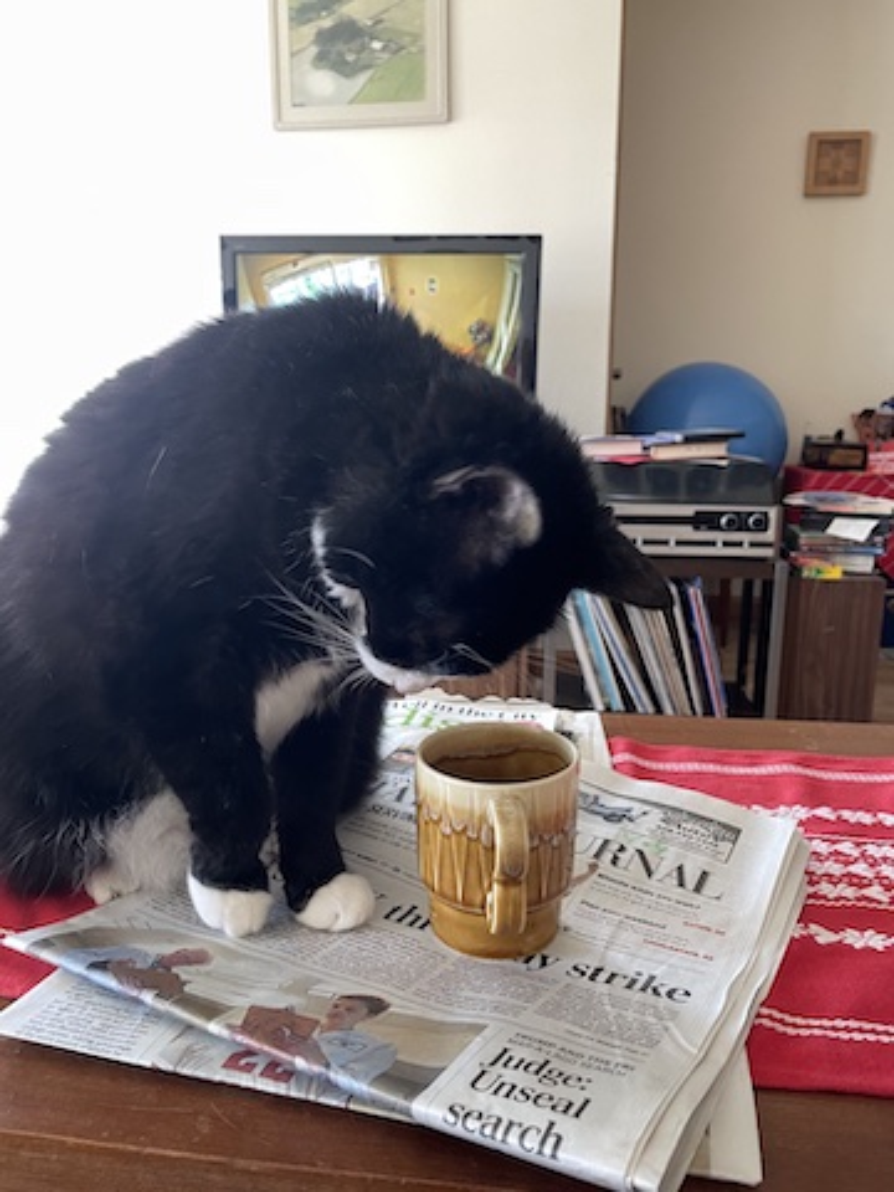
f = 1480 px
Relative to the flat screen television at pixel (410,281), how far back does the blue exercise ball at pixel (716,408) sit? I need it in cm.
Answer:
In this image, the blue exercise ball at pixel (716,408) is behind the flat screen television at pixel (410,281) by roughly 78 centimetres.
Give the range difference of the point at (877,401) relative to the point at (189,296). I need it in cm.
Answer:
Behind the point at (189,296), at a greater camera distance, sits the point at (877,401), by 74 centimetres.
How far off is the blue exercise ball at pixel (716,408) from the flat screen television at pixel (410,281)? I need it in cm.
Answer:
In the real scene, the flat screen television at pixel (410,281) and the blue exercise ball at pixel (716,408) are separated by 129 centimetres, point to point.
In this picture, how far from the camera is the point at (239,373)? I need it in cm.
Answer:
In this image, the depth of the point at (239,373) is roughly 208 centimetres.
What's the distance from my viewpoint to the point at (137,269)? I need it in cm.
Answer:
The depth at the point at (137,269) is 447 centimetres.
